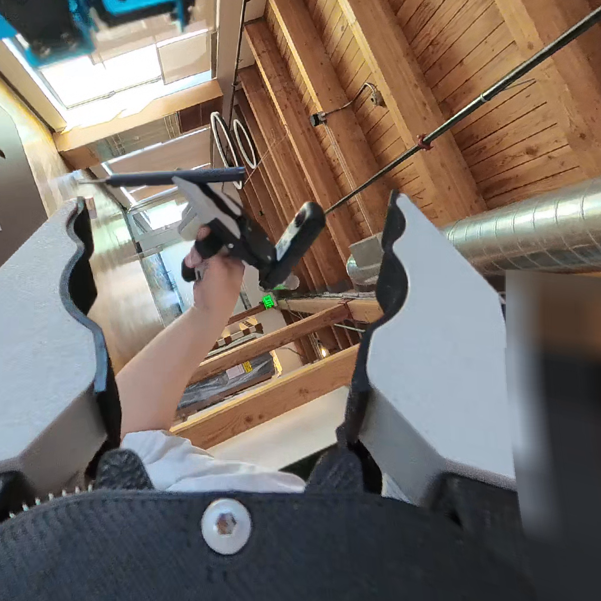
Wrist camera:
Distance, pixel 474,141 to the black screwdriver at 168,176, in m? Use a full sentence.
Pixel 474,141 and the black screwdriver at 168,176 sit about 3.060 metres from each other.

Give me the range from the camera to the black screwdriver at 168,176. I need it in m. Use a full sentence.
In camera coordinates, the black screwdriver at 168,176 has a depth of 0.445 metres.

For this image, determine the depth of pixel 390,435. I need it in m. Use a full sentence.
Along the camera's viewing axis, pixel 390,435 is 0.074 metres out.

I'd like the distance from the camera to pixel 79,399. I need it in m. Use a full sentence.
Seen from the camera, pixel 79,399 lies at a depth of 0.068 metres.

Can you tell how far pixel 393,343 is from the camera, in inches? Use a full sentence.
The z-distance from the camera to pixel 393,343 is 3.3 inches.

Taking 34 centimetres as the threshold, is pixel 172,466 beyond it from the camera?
Yes

